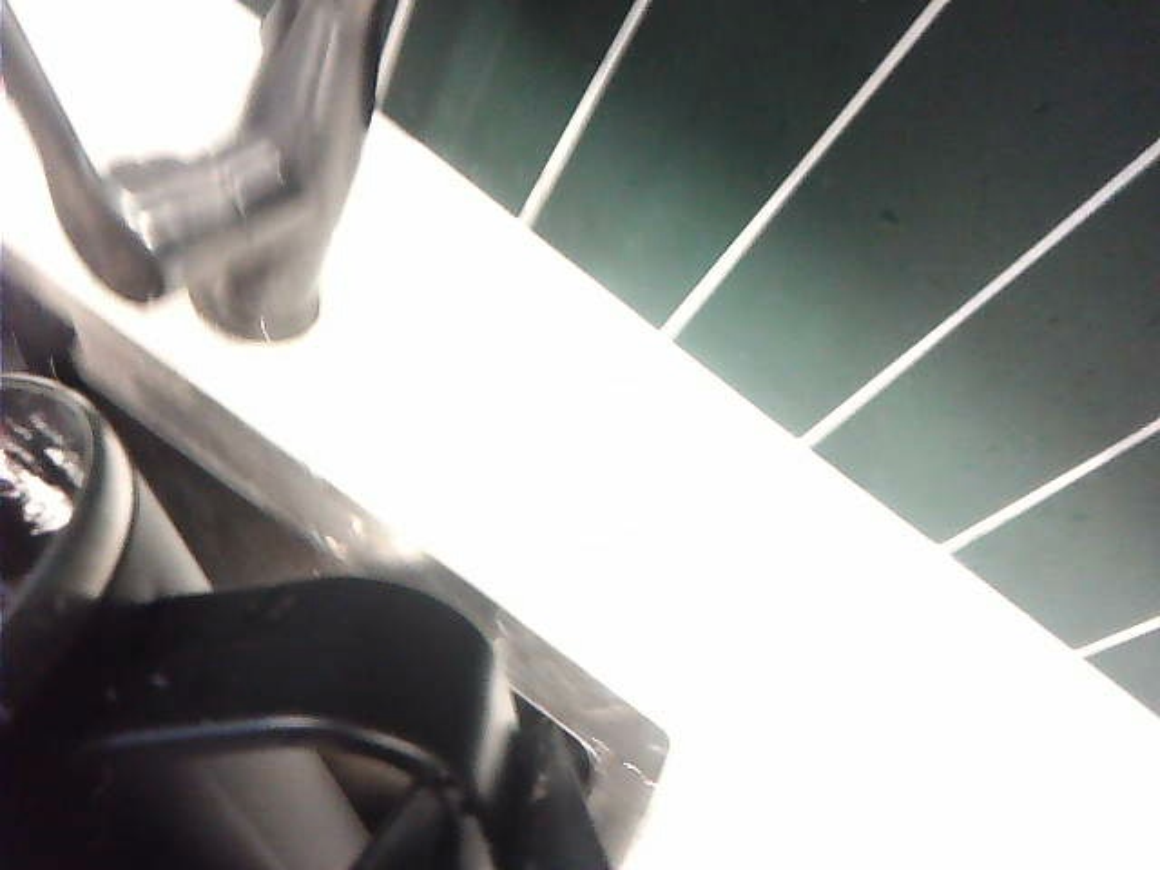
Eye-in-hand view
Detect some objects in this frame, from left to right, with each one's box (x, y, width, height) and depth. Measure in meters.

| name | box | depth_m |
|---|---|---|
| chrome faucet | [0, 0, 395, 341] | 0.255 |
| stainless steel sink | [2, 250, 665, 613] | 0.284 |

